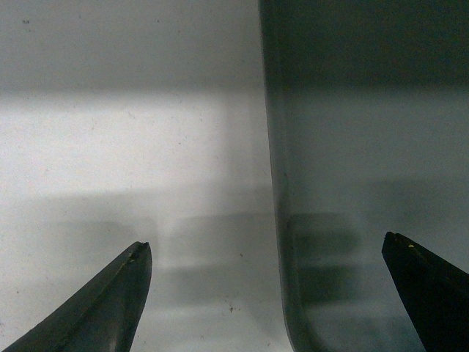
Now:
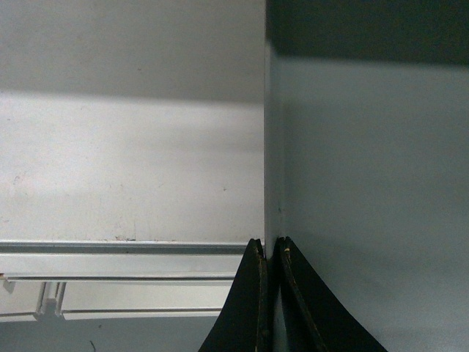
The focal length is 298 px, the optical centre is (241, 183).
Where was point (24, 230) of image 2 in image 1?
out of view
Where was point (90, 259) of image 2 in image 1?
out of view
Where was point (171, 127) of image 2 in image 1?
[74, 155]
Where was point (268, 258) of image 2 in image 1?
on the gripper
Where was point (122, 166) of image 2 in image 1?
out of view
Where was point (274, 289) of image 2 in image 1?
on the gripper
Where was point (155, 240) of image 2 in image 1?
out of view
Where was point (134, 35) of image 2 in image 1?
out of view
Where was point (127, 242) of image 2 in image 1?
out of view
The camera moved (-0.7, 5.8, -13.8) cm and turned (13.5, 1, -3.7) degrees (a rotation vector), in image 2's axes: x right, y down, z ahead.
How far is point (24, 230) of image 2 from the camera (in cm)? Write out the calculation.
Same point in image 1: out of view, so can't triangulate
Estimated depth ~ 20.4 cm
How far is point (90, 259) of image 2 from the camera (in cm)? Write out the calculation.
Same point in image 1: out of view, so can't triangulate
Estimated depth ~ 20.5 cm
